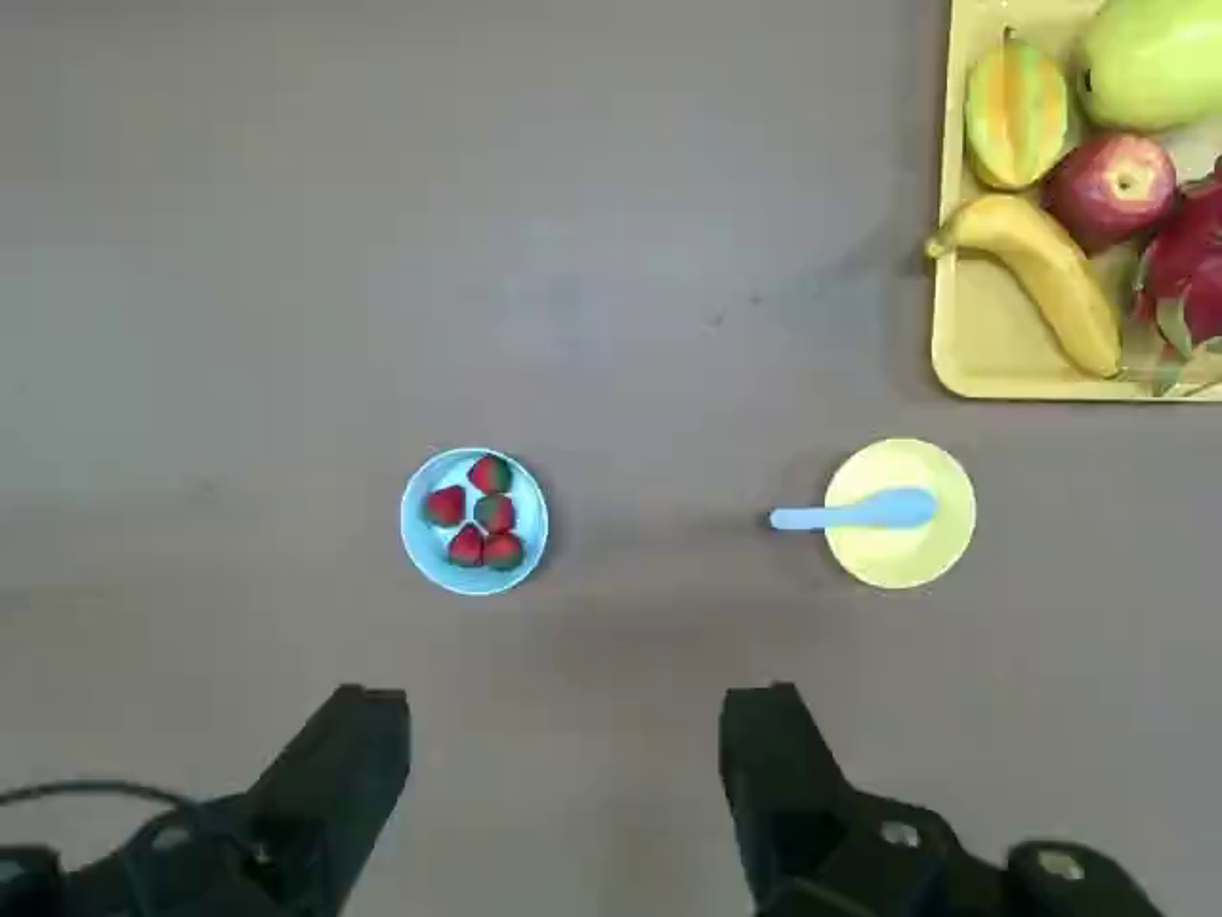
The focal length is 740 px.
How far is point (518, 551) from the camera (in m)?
0.603
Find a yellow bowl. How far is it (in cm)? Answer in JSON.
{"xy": [888, 558], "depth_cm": 60.9}
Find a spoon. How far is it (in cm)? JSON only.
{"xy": [898, 507], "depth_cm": 60.2}
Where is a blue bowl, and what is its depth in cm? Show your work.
Location: (426, 543)
Endpoints: (474, 447), (474, 595)
Span in pixels = 595 - 447 = 148 px
Real span ≈ 12.1 cm
Distance = focal length × real span / span in pixels = 740 × 12.1 / 148 = 60.5 cm
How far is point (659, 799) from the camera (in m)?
0.661
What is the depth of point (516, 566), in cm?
60.6
